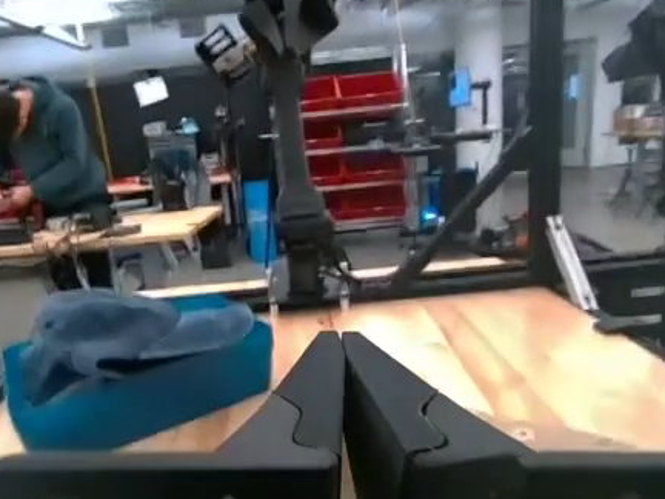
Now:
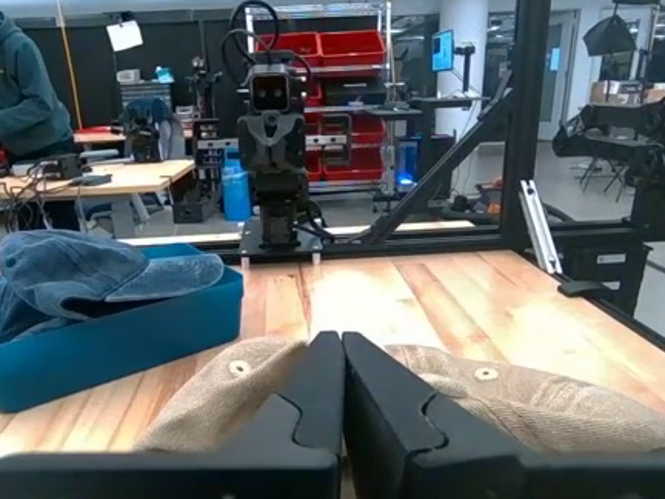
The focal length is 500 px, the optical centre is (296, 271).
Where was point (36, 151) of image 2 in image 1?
[70, 205]
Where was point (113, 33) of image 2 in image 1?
[139, 89]
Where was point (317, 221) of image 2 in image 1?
[344, 264]
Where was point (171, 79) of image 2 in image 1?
[196, 128]
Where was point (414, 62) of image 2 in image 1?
[432, 98]
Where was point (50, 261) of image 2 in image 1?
[85, 322]
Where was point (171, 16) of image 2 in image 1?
[195, 70]
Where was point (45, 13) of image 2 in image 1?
[79, 75]
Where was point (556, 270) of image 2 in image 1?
[591, 306]
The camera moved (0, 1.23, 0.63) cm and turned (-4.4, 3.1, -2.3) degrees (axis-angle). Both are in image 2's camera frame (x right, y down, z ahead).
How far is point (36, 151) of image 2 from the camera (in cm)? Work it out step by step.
Same point in image 1: (70, 205)
Lens distortion: small
Without the rotation = (70, 205) rotated by (4.4, -3.1, 2.3) degrees = (37, 153)
Shift in y = 153 - 151 = 2 px, too small to triangulate
Depth by eye ~ 251.8 cm
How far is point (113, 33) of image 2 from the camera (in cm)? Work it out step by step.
Same point in image 1: (139, 89)
Lens distortion: small
Without the rotation = (139, 89) rotated by (4.4, -3.1, 2.3) degrees = (112, 33)
Shift in x = 112 - 113 = -1 px, too small to triangulate
Depth by eye ~ 492.2 cm
